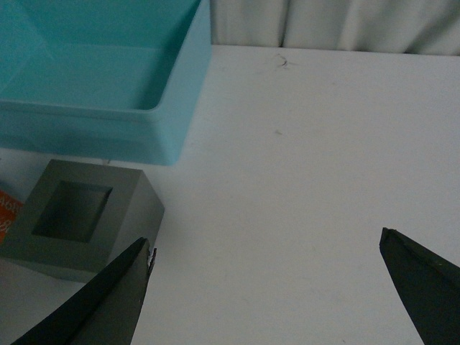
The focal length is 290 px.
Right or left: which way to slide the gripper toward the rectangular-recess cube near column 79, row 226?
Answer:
Left.
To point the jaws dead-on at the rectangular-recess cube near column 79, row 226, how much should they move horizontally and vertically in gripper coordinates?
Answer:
13.1cm to the left, then 8.2cm down.
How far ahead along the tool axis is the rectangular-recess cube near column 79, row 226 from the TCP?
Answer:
Roughly 10.4cm.
